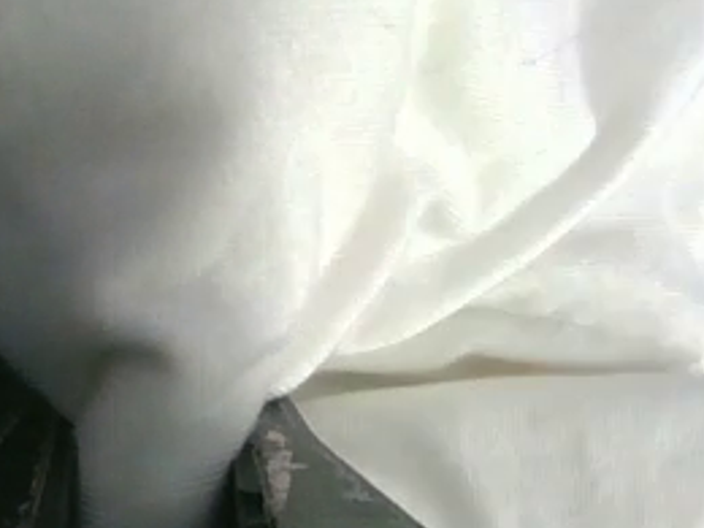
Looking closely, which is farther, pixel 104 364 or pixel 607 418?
pixel 607 418

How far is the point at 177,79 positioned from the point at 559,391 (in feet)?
0.28

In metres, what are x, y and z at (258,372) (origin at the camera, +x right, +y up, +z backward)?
(-0.009, -0.010, -0.103)

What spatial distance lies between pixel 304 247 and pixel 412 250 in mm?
28

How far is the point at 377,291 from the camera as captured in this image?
0.12 meters

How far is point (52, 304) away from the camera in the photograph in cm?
9.8

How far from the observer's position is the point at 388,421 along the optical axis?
14.0cm

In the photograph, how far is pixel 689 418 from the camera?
170mm

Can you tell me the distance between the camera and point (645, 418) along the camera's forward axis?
166mm

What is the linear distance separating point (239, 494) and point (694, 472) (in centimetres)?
9.6

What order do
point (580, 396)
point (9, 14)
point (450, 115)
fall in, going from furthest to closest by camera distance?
point (580, 396) > point (450, 115) > point (9, 14)

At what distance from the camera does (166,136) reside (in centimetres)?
9.4

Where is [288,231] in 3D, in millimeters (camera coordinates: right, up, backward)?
(-6, 3, -100)

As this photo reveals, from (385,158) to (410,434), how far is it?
42 mm

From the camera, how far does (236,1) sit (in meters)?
0.10

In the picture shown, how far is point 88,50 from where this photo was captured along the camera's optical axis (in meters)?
0.09

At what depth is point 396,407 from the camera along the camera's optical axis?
140mm

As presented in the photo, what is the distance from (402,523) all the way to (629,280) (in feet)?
0.28

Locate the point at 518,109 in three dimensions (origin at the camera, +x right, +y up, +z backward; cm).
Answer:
(1.9, 1.9, -13.1)

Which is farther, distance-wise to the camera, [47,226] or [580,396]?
[580,396]

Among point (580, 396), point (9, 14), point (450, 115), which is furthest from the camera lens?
point (580, 396)

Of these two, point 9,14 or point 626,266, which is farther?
point 626,266
